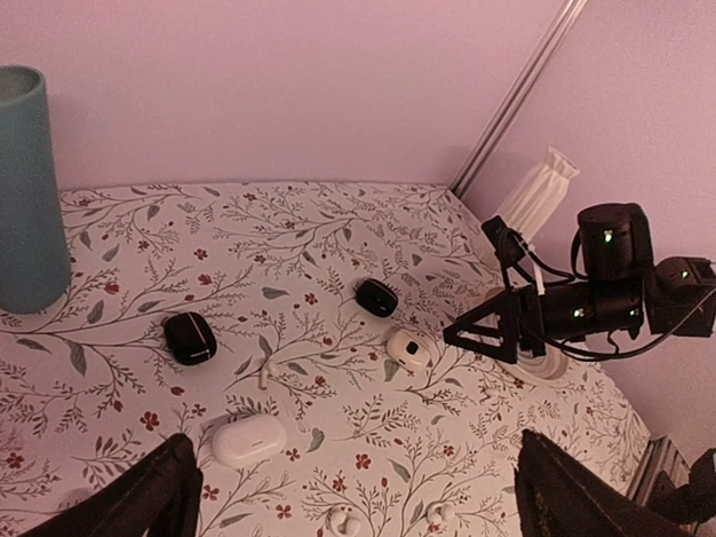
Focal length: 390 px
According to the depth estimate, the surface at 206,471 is 27.5 cm from the camera.
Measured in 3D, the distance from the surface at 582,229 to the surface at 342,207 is 39.2 cm.
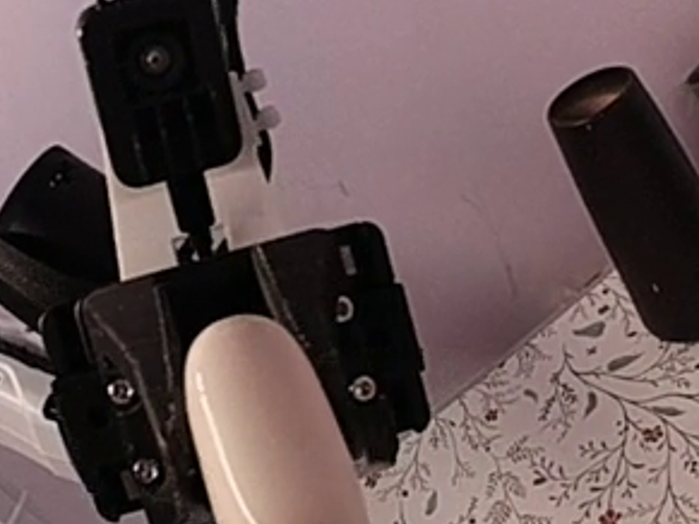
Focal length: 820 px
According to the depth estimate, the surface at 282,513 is 11.5 cm from the camera.
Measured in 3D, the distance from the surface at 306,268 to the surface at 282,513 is 9.7 cm.
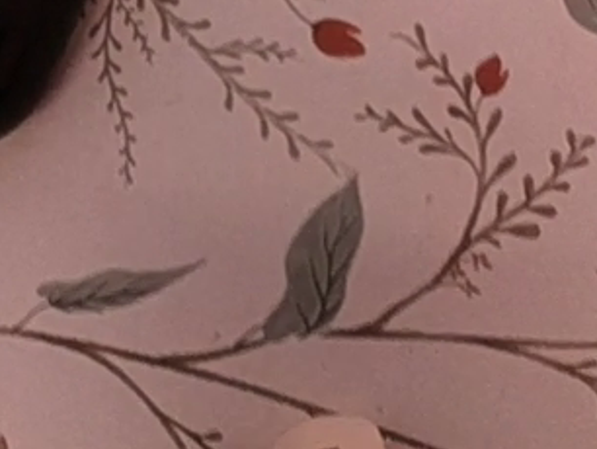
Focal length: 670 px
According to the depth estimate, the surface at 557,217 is 10.6 cm from the camera.
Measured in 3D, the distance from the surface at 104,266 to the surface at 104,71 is 3.5 cm.
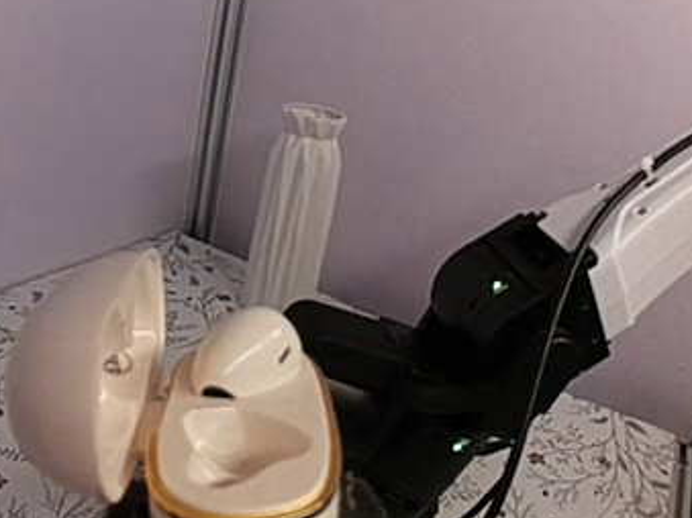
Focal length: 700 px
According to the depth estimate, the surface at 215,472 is 7.5 cm from the camera.
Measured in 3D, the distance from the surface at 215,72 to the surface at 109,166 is 20.8 cm.
